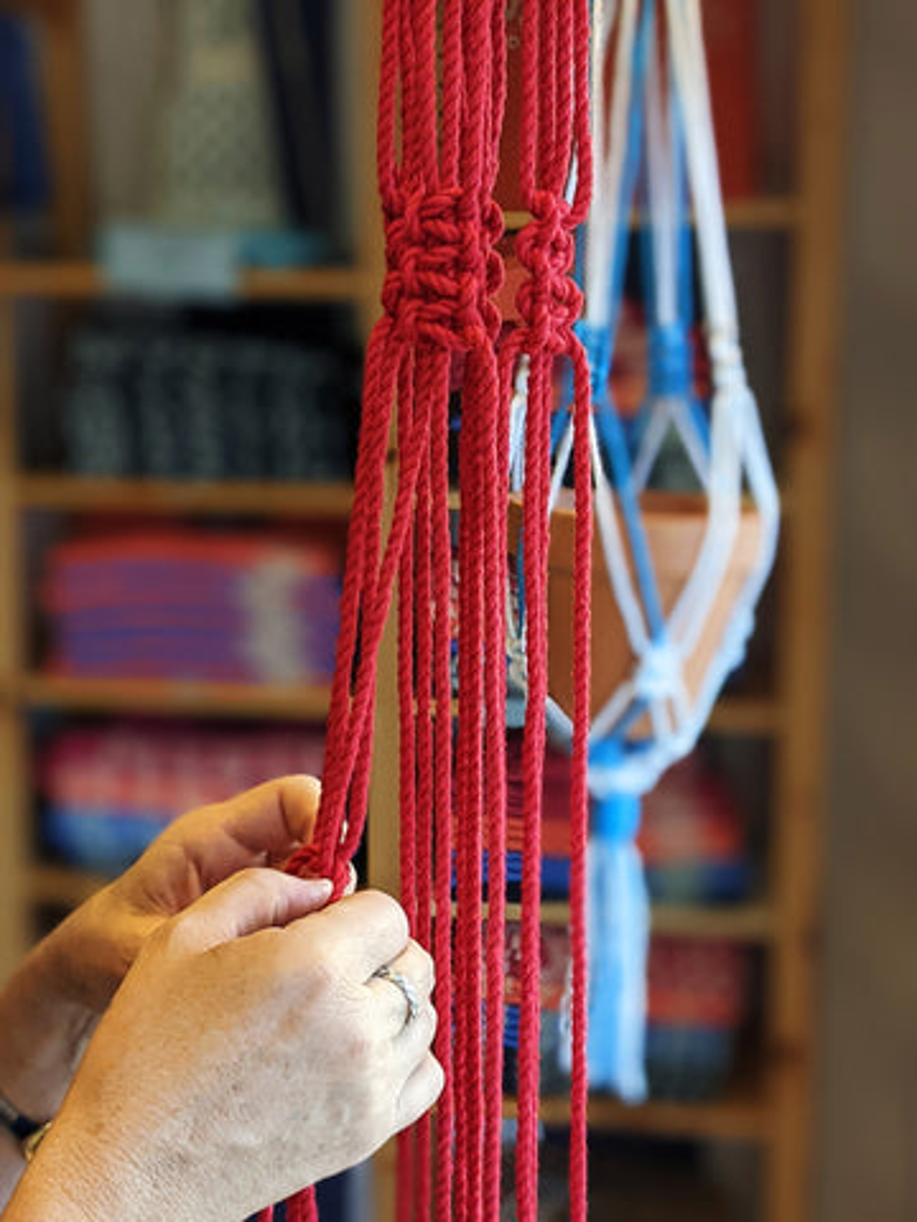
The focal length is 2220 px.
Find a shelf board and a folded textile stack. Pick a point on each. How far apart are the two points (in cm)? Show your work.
Shelf board: pixel (184, 497), depth ≈ 216.4 cm
Folded textile stack: pixel (192, 607), depth ≈ 218.2 cm
Difference in the image plane ≈ 10.7 cm
Depth difference = 218.2 - 216.4 = 1.8 cm
Total distance = sqrt(difference in the image plane^2 + depth difference^2) = sqrt(10.7^2 + 1.8^2) = 10.9 cm
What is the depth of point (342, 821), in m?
0.930
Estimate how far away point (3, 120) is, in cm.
222.6
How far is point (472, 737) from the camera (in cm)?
93.3
